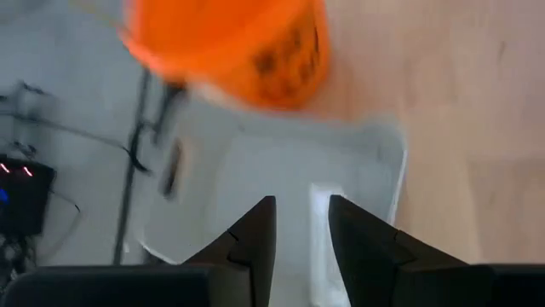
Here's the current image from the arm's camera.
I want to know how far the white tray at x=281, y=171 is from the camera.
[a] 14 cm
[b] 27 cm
b
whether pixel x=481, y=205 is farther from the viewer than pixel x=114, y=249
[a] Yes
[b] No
b
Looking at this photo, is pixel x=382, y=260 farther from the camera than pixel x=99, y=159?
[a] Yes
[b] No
b
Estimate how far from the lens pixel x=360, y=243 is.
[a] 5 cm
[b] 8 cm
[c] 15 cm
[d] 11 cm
b
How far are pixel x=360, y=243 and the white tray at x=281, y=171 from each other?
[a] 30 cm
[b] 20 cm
b
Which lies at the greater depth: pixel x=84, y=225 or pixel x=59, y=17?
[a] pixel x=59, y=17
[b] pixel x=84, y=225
a
